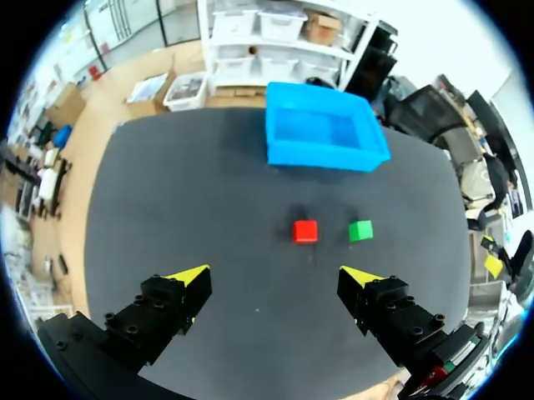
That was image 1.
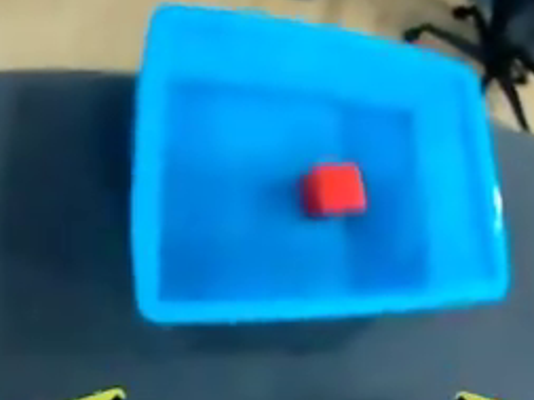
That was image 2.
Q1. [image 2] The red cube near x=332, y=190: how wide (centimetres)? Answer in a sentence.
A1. I'd say 4.1 cm.

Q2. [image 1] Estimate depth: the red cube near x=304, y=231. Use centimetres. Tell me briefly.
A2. Roughly 25.2 cm.

